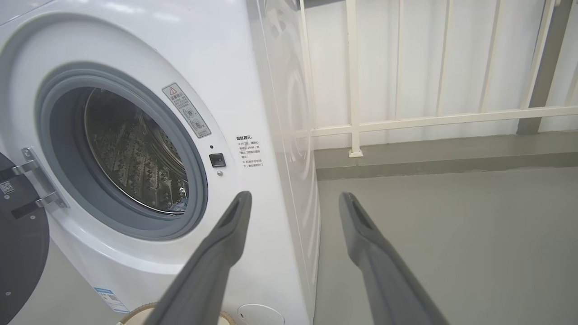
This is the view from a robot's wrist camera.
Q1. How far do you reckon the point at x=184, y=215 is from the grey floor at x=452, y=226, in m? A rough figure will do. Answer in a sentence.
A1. The point at x=184, y=215 and the grey floor at x=452, y=226 sit about 0.74 meters from each other.

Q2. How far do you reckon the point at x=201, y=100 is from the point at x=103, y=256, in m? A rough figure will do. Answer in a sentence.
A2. The point at x=201, y=100 and the point at x=103, y=256 sit about 0.43 meters from each other.

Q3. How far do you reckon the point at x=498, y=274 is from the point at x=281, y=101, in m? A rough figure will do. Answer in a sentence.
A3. The point at x=498, y=274 and the point at x=281, y=101 sit about 0.66 meters from each other.

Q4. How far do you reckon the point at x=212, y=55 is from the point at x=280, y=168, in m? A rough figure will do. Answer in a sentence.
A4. The point at x=212, y=55 and the point at x=280, y=168 sit about 0.16 meters from each other.

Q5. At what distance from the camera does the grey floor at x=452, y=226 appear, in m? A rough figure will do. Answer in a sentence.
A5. Looking through the camera, the grey floor at x=452, y=226 is about 0.66 meters away.

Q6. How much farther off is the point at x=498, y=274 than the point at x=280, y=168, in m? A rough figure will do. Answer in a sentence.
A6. Behind the point at x=280, y=168, at a greater camera distance, sits the point at x=498, y=274, by 0.21 meters.

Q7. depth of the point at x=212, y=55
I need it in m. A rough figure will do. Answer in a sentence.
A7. The z-distance from the camera to the point at x=212, y=55 is 0.24 meters.

